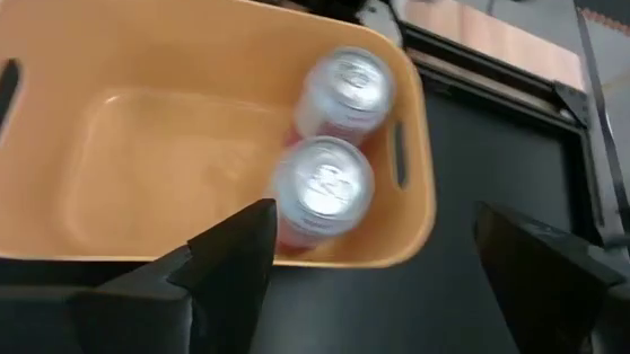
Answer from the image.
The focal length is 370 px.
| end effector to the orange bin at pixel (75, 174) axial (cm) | 17 |
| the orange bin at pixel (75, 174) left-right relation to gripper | left |
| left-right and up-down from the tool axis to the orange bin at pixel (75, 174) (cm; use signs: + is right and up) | -22, -6 |
